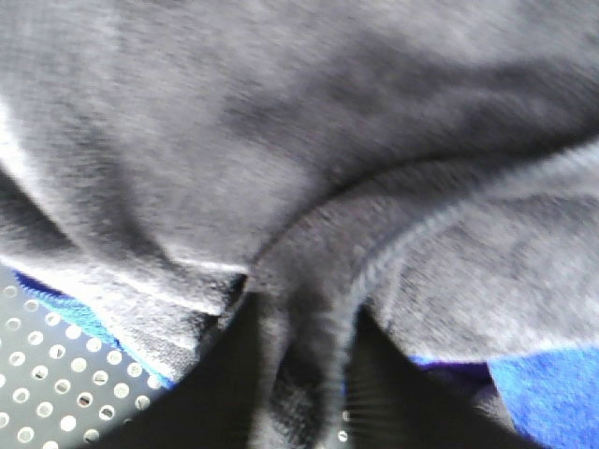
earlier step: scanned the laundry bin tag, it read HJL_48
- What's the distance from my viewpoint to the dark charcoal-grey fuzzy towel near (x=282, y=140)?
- Its depth is about 4.0 inches.
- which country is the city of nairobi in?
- nairobi is in kenya.
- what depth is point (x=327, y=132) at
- Around 3.9 inches.
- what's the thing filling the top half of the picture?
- a grey fuzzy cloth
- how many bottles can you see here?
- none
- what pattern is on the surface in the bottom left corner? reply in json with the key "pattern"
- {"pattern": "rows of small round holes"}
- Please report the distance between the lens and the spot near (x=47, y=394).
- The camera is 7.1 inches from the spot near (x=47, y=394).
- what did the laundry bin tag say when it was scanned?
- the laundry bin tag read HJL_48.
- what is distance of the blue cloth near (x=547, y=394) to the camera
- That's 5.7 inches.
